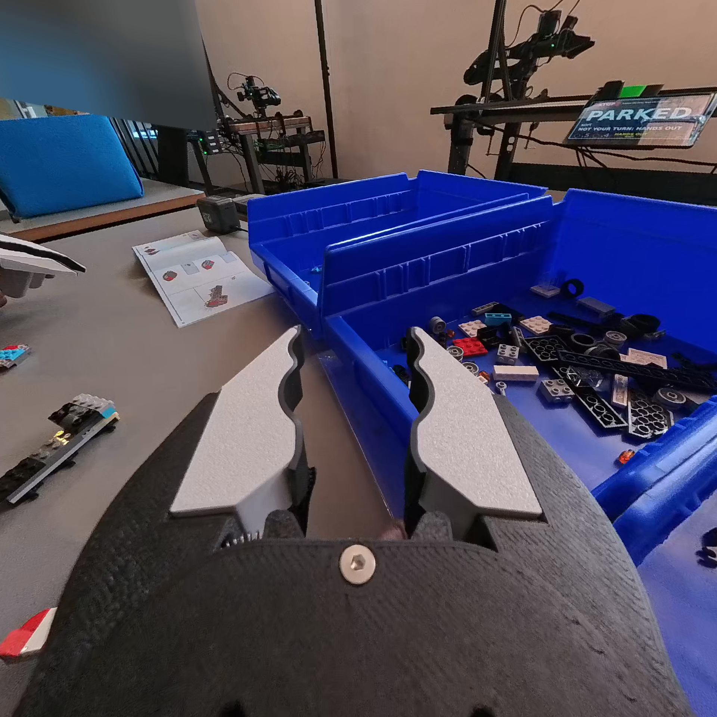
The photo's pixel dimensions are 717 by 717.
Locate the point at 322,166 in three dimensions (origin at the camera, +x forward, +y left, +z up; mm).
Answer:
(3165, 383, 2017)

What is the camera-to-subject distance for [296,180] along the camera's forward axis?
10.137 ft

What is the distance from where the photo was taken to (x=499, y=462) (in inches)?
2.88

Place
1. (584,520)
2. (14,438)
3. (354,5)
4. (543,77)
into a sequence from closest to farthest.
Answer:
1. (584,520)
2. (14,438)
3. (543,77)
4. (354,5)

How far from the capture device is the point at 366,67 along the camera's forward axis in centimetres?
251.6

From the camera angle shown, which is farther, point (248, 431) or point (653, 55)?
point (653, 55)

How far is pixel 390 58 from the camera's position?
2.363 m

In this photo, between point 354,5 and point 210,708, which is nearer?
point 210,708

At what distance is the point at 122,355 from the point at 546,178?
218.6 cm

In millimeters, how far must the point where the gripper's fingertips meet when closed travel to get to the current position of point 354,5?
3494

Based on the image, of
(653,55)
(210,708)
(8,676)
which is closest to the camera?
(210,708)

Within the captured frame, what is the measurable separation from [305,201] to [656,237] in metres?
0.374

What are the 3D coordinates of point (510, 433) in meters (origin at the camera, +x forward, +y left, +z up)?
(0.081, -0.041, -0.020)

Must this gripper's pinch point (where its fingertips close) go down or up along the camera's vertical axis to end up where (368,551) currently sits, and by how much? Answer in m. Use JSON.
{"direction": "down", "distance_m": 0.049}

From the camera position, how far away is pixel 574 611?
4.7 cm

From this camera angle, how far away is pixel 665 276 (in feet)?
0.863

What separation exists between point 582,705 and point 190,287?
495 millimetres

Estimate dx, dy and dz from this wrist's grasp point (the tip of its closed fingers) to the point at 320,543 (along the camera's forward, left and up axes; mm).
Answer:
(-100, 5, -47)

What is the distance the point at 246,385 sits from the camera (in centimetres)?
9.5

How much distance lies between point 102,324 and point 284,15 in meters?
3.948

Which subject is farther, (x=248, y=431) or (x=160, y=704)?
(x=248, y=431)

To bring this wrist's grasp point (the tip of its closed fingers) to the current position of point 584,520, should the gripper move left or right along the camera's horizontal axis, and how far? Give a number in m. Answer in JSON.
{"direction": "right", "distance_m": 0.048}

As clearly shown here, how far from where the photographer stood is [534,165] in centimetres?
173.7

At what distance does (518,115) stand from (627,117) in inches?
15.11

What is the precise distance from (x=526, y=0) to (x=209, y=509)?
9.350 feet

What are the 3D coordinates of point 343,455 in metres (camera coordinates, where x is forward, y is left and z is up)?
(0.209, 0.011, -0.067)

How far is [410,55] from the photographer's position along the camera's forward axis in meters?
2.260
